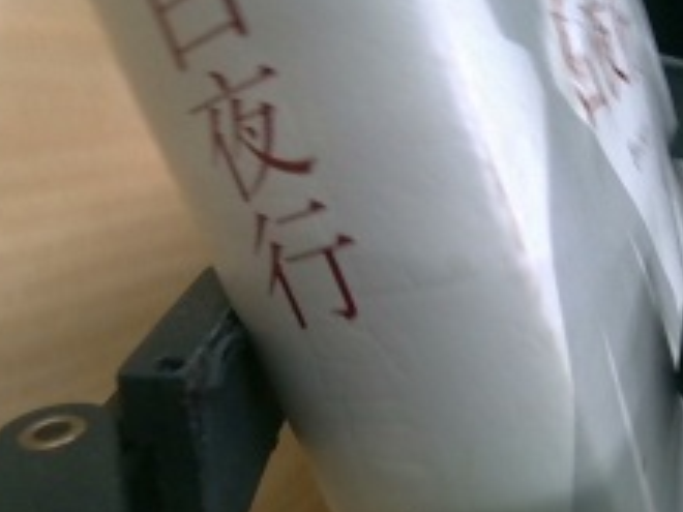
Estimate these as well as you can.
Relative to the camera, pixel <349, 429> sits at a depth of 78 millimeters.
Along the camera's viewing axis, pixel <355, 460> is 79 millimeters out.
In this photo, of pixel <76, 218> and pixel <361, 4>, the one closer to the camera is pixel <361, 4>.
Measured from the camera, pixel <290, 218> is 72 millimeters away.
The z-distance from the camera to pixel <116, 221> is 182 millimeters.
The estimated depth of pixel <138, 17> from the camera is 72 millimeters.
